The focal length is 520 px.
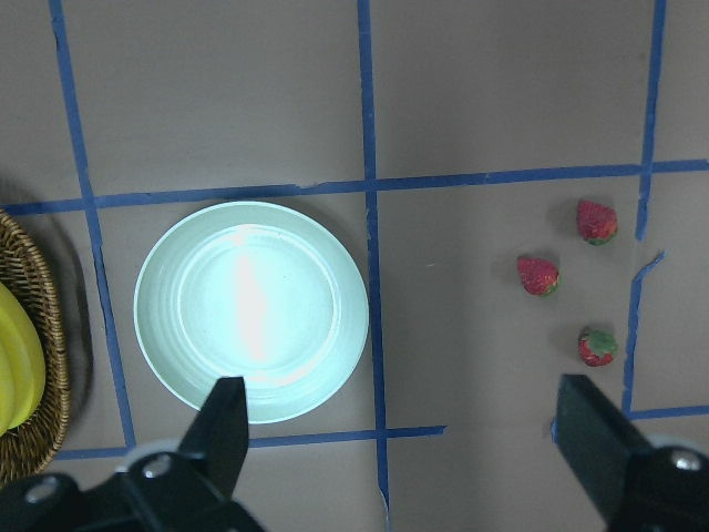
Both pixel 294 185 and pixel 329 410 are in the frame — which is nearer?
pixel 294 185

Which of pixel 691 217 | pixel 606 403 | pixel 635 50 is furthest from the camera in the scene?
pixel 691 217

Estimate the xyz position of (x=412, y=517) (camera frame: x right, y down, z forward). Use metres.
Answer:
(0.050, 0.255, 0.523)

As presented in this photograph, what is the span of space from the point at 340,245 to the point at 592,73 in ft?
0.825

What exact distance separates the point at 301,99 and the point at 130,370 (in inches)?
11.35

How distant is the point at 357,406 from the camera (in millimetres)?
491

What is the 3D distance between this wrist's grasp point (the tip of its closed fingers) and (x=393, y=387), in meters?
0.338

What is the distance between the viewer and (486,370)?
1.598 ft

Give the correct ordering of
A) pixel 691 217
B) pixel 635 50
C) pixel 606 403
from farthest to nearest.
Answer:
pixel 691 217, pixel 635 50, pixel 606 403

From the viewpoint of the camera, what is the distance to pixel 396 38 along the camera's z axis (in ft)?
1.360

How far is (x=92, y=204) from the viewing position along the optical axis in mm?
437

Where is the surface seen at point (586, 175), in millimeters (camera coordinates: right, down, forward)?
(192, -76, 447)

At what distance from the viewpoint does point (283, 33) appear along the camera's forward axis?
41.1 centimetres

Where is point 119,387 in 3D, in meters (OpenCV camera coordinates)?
(-0.225, 0.114, 0.477)

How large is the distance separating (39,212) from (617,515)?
0.483m

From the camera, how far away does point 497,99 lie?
1.406 ft

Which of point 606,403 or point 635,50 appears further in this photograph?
point 635,50

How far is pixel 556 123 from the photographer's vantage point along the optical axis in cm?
43.5

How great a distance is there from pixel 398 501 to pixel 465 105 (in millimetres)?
382

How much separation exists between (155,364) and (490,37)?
391 mm

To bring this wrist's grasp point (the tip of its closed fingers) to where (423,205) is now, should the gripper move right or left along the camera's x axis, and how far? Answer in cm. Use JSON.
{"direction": "right", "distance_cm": 4.1}

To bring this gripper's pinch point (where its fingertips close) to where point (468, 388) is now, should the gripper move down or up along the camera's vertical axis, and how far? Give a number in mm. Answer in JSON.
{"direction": "down", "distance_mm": 79}

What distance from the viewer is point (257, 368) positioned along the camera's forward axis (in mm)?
469

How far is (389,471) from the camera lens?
1.670ft

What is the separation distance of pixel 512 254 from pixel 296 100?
228 mm

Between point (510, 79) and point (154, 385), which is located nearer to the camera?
point (510, 79)

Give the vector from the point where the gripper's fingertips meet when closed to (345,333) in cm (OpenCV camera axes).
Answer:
(-2.8, 2.2, 29.8)
